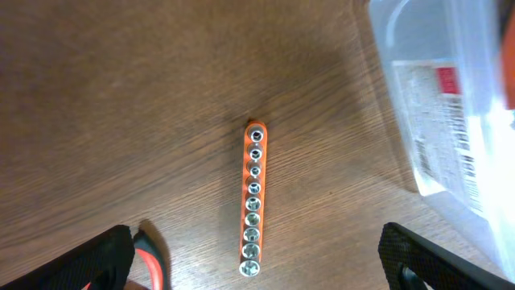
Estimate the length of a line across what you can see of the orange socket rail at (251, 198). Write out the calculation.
Real span ≈ 1.7 cm
Endpoints: (242, 198), (264, 199)
Apparent span = √((264 - 242)² + (199 - 198)²) = 22 px
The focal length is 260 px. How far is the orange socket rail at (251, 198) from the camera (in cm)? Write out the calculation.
Distance from the camera = focal length × real span / apparent span = 260 × 1.7 / 22 = 20.1 cm
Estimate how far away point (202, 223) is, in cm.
21.6
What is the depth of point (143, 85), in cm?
18.6
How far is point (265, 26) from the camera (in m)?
0.177
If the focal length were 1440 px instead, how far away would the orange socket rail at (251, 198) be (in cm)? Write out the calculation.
Distance from the camera = focal length × real span / apparent span = 1440 × 1.7 / 22 = 111.3 cm
